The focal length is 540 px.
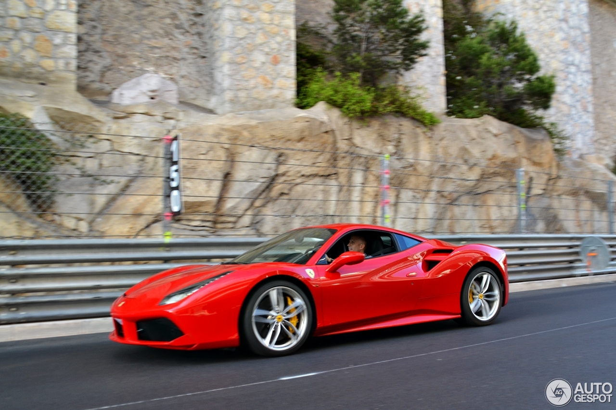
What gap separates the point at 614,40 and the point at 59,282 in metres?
26.4

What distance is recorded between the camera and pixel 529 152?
15.5 m

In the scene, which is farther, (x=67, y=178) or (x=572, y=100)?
(x=572, y=100)

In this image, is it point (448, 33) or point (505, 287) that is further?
point (448, 33)

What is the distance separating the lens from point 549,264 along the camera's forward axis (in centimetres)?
1004

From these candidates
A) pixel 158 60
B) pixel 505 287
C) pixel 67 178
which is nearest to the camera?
pixel 505 287

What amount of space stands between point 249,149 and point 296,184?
1.22 meters

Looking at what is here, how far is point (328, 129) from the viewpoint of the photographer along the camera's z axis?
11.3m

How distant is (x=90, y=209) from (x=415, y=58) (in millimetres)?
8843

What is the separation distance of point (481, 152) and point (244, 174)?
7.19 metres

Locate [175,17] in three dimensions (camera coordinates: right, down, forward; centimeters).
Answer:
(-294, -417, 1193)

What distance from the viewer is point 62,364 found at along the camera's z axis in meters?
4.35

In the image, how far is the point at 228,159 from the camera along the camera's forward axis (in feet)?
33.1

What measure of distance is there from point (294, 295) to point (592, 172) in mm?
16566

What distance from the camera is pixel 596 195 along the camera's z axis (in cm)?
1764

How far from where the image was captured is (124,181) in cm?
928

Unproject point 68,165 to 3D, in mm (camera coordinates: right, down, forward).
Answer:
(-3981, -647, 8883)

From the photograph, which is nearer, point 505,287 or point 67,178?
point 505,287

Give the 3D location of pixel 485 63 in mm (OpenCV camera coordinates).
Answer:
(4977, -3971, 15023)

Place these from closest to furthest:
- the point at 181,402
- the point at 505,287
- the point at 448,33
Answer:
the point at 181,402 → the point at 505,287 → the point at 448,33

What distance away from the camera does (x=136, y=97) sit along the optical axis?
10.8 meters

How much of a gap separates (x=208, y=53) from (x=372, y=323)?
8.78 m

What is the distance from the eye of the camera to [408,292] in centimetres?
525
